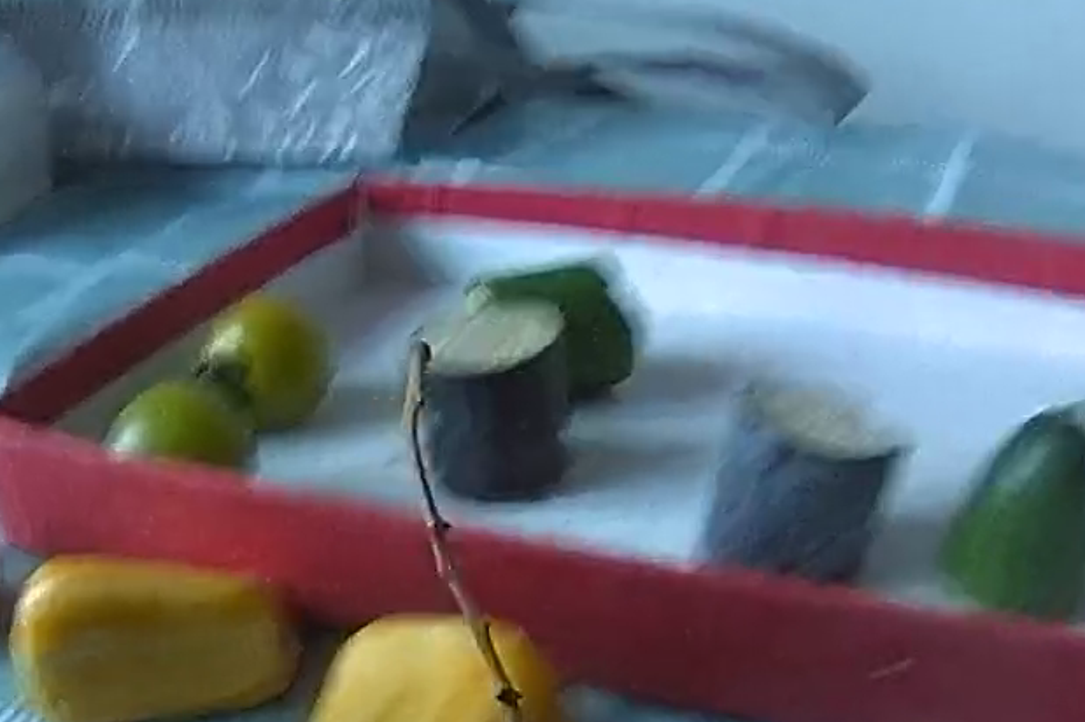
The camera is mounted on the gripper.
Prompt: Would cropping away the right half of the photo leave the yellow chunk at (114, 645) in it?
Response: yes

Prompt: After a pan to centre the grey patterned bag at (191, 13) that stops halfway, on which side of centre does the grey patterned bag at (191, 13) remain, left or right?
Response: left

